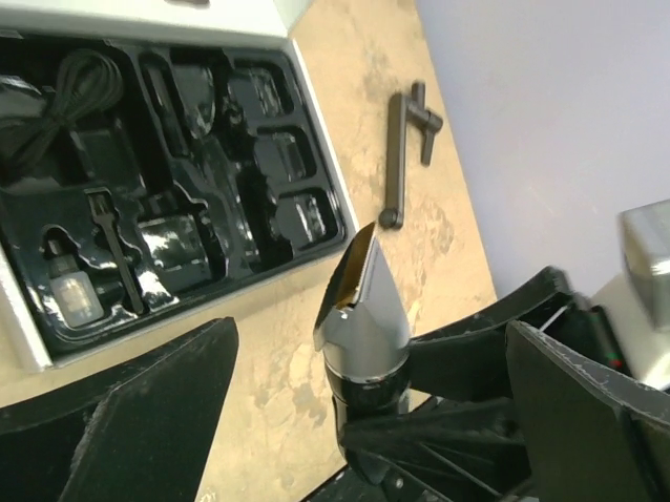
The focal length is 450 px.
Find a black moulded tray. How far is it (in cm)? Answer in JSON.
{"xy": [199, 158], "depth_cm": 34.7}
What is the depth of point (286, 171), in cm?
41.2
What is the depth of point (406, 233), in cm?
60.0
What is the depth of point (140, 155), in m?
0.329
